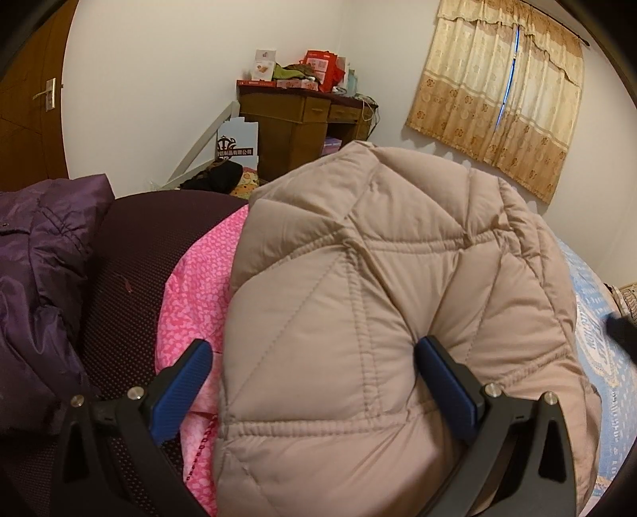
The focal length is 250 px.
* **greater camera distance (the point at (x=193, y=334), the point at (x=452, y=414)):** point at (x=193, y=334)
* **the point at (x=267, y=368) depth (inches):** 2.9
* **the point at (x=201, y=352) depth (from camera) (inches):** 3.7
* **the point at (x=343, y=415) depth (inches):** 2.6
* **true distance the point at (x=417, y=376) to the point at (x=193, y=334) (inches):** 5.7
